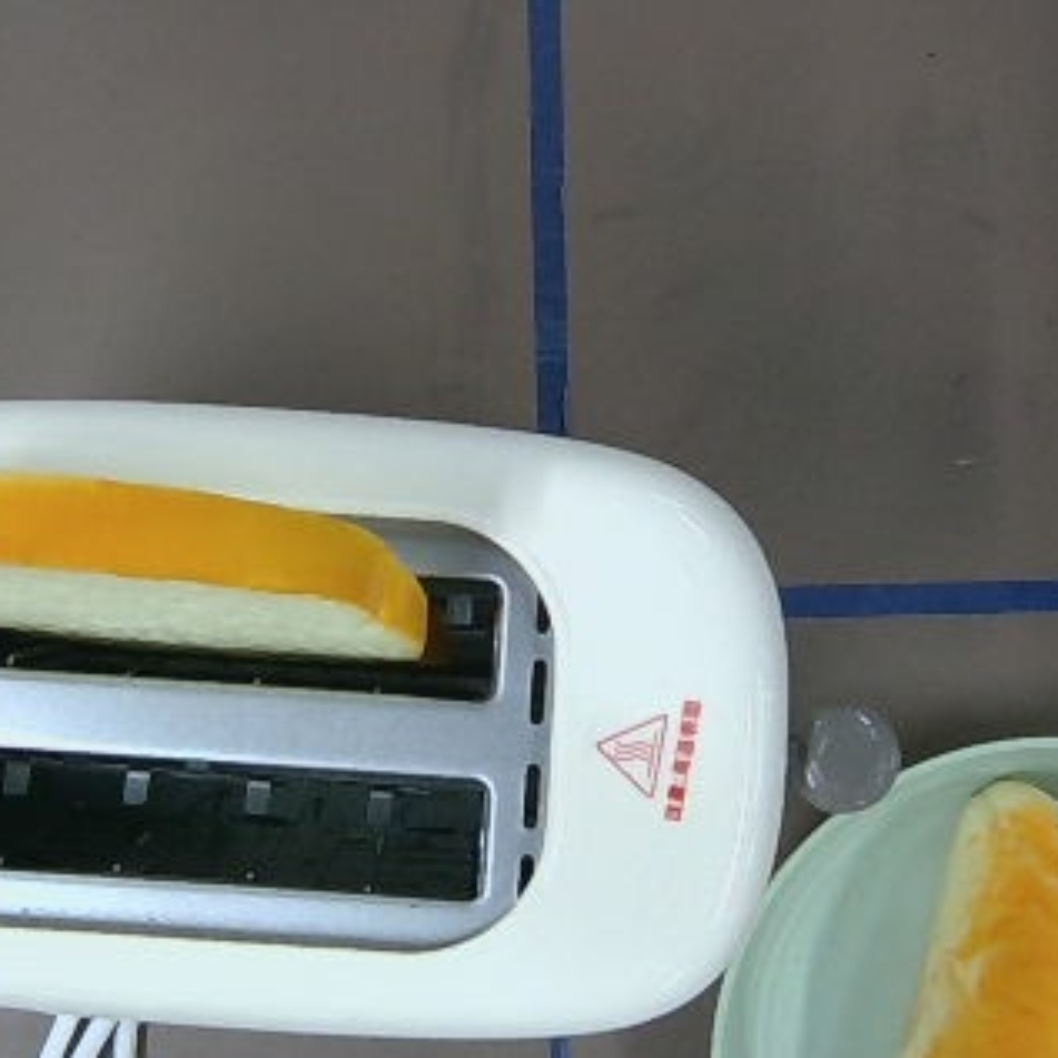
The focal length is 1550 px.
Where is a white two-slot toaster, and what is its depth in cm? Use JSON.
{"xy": [508, 836], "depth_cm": 32.4}
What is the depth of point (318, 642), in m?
0.313
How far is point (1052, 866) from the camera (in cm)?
45.0
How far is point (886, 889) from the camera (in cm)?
48.7
